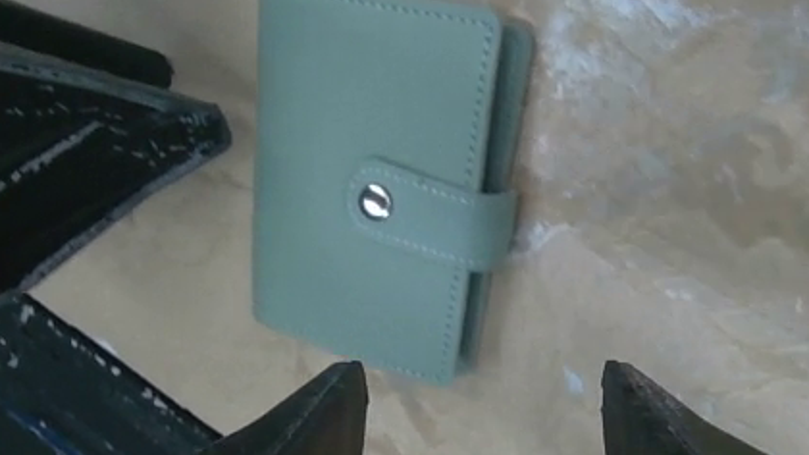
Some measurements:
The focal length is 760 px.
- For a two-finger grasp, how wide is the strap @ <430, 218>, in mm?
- 21 millimeters.
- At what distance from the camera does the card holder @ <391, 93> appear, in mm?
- 194 millimeters.
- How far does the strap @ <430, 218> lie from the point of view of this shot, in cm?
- 20.0 centimeters.
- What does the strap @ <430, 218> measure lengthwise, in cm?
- 4.6 centimeters.
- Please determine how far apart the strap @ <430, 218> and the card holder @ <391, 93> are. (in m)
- 0.033 meters.
